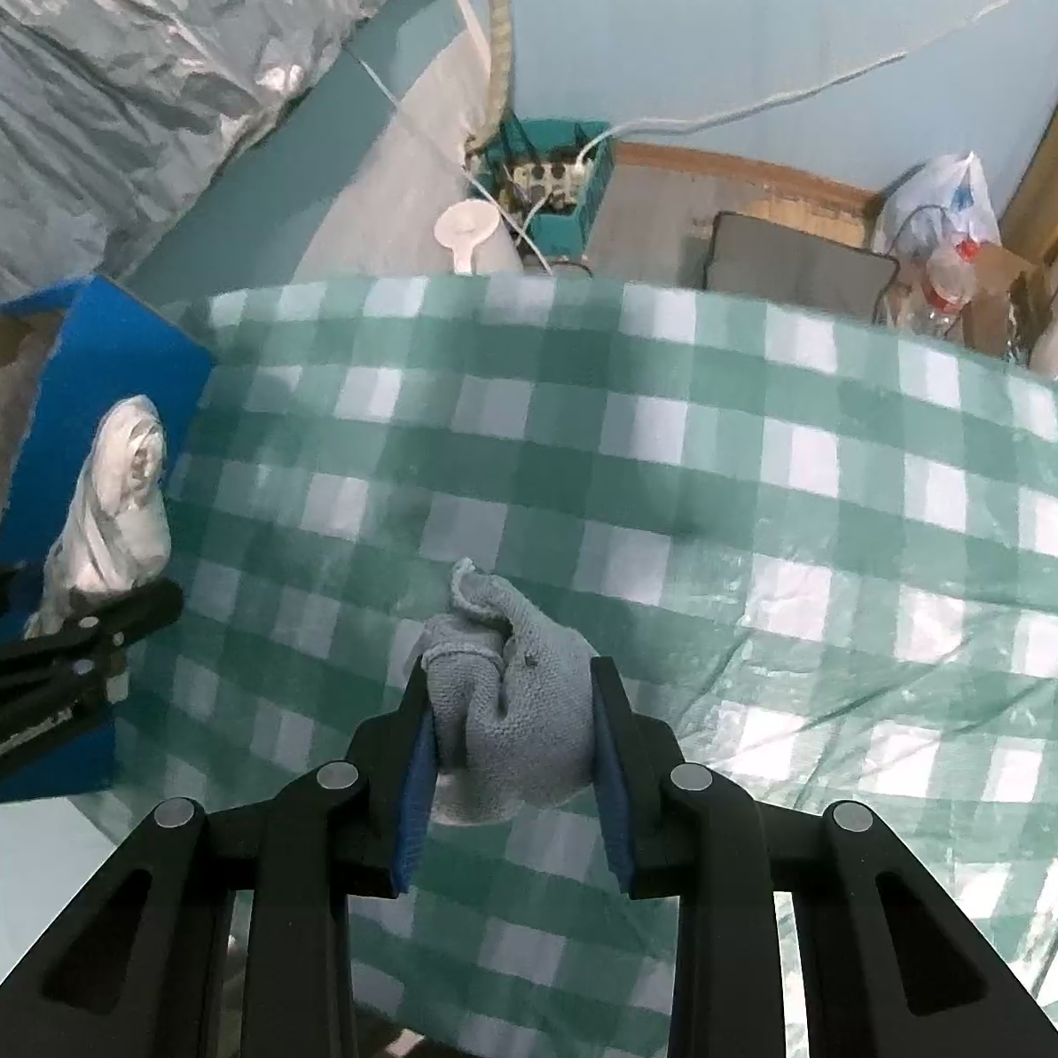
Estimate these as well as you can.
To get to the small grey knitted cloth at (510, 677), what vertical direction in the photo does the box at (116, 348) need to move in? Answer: down
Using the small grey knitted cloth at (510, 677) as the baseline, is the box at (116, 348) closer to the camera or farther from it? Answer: farther
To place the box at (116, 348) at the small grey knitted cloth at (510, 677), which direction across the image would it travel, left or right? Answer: right
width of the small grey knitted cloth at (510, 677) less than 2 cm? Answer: no
